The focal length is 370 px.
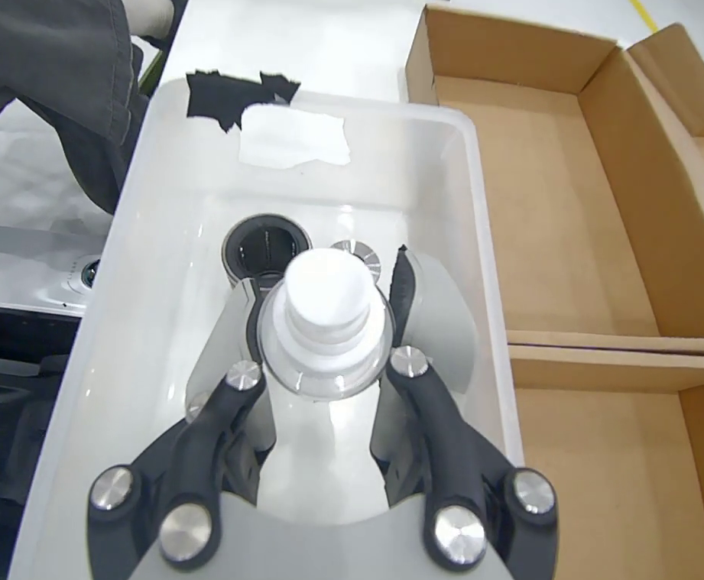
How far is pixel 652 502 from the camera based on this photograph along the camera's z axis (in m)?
0.251

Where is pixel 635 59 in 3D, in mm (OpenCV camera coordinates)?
(298, -242, 363)

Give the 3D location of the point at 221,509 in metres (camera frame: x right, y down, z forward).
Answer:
(-0.022, 0.037, 0.061)

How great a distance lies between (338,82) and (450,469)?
392mm

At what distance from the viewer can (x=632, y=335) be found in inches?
11.79

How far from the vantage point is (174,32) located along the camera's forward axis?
0.538 meters

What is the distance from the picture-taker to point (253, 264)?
226mm

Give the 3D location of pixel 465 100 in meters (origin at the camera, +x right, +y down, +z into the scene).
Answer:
(0.118, -0.199, 0.378)

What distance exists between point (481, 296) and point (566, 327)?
150mm

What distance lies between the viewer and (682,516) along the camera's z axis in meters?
0.250

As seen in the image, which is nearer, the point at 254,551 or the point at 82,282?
the point at 254,551

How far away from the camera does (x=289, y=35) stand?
0.388 metres

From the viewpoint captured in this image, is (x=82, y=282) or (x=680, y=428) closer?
(x=680, y=428)

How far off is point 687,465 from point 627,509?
0.067 meters

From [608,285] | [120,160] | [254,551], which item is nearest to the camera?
[254,551]

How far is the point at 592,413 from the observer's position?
0.269 m

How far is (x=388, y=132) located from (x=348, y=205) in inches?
3.14

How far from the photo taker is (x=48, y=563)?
129 mm

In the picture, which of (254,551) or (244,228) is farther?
(244,228)

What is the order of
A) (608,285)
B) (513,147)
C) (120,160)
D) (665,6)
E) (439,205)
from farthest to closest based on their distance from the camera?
(665,6) → (120,160) → (513,147) → (608,285) → (439,205)

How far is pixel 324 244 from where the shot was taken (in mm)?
293

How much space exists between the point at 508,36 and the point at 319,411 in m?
0.393

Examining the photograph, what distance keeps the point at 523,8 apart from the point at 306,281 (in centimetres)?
219.4
